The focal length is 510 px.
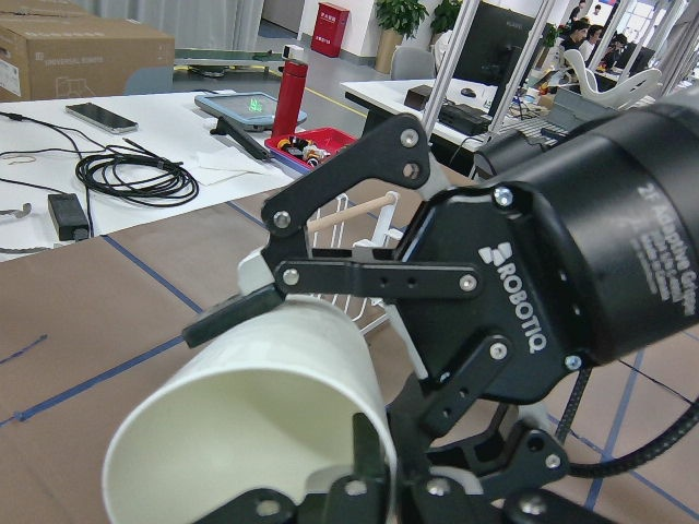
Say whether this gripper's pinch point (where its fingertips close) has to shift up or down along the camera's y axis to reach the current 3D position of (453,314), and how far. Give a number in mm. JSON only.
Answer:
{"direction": "up", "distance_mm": 40}

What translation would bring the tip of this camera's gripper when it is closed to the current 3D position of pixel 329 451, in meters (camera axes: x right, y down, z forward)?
(-0.022, 0.019, 0.046)

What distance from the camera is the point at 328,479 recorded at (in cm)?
19.3

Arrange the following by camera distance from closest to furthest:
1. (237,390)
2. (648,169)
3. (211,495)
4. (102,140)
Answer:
(648,169) < (211,495) < (237,390) < (102,140)

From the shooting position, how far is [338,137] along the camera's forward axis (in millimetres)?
1531

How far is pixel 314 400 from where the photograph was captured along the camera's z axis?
0.689 ft

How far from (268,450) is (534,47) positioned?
6.149 feet

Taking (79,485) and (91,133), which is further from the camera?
(91,133)

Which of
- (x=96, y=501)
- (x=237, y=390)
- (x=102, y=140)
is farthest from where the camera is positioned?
(x=102, y=140)

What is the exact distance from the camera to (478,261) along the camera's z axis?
16.6cm

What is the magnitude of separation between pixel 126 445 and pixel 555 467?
0.470 ft

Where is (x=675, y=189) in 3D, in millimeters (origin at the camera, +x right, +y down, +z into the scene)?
(92, -21, 144)

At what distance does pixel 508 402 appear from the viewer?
6.97 inches

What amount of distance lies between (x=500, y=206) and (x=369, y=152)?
0.150 feet

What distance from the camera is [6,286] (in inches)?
23.89

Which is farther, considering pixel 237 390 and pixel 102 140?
pixel 102 140

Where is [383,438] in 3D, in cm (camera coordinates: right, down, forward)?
(0.9, 4.7, 13.6)

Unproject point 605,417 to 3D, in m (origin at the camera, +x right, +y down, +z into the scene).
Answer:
(0.358, 0.217, 0.714)

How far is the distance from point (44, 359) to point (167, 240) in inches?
10.93

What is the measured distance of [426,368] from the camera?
0.174 meters

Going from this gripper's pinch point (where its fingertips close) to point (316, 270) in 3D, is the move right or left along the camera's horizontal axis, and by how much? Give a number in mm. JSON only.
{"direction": "left", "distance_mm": 24}

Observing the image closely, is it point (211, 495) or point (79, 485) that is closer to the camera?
point (211, 495)

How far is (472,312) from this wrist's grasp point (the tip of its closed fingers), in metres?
0.051

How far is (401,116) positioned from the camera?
0.157 m

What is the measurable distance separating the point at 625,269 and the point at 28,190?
1.025 metres

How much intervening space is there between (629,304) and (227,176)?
3.638ft

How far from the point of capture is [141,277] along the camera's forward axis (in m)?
0.688
